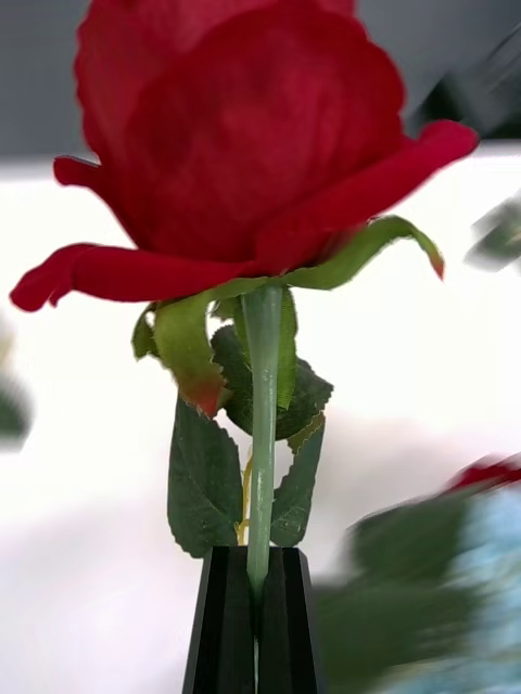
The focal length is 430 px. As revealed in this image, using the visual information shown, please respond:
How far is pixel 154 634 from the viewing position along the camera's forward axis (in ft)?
0.676

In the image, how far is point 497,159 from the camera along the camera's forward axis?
1.635 ft

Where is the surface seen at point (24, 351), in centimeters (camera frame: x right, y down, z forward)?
(-13.1, 0.3, 23.7)

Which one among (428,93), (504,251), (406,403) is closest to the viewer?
(406,403)

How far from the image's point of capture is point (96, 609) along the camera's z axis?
0.663 feet

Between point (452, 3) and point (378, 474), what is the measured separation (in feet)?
10.660

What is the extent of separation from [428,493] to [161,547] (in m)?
0.179

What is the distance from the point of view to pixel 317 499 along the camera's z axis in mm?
261

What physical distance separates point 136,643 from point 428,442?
0.723 feet

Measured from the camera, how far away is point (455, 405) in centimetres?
32.7

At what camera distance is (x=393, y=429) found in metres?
0.299

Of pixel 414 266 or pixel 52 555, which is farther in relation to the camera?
pixel 414 266

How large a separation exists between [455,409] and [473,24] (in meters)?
3.111

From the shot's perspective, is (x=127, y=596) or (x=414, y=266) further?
(x=414, y=266)

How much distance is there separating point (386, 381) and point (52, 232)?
0.251 metres

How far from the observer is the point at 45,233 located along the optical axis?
0.883 feet

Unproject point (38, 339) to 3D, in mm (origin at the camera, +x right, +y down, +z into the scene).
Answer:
(-126, -4, 242)

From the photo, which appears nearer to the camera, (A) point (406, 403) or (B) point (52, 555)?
(B) point (52, 555)

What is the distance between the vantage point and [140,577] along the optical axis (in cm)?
21.4

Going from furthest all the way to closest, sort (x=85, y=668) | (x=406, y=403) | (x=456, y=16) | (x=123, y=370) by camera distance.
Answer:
(x=456, y=16), (x=406, y=403), (x=123, y=370), (x=85, y=668)

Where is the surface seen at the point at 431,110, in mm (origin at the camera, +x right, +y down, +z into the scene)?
(807, -1109, 1966)

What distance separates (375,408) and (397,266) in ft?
0.447

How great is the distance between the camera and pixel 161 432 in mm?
245
